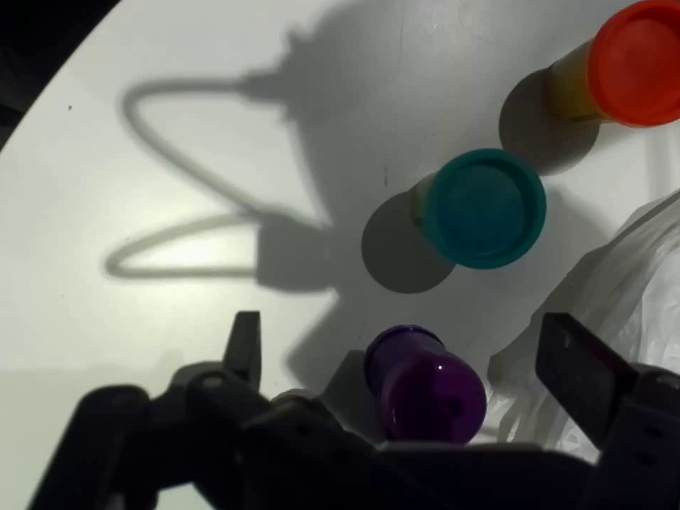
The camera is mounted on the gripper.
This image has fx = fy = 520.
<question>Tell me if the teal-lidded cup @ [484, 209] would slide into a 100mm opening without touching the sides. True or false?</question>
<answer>True.</answer>
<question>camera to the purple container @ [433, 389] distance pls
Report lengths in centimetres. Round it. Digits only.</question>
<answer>22</answer>
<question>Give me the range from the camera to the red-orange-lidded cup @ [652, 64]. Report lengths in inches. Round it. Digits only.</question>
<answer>9</answer>
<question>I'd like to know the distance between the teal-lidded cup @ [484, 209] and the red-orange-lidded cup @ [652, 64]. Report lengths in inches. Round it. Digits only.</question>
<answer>4</answer>
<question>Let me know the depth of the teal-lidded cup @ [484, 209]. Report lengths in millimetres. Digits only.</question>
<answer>221</answer>
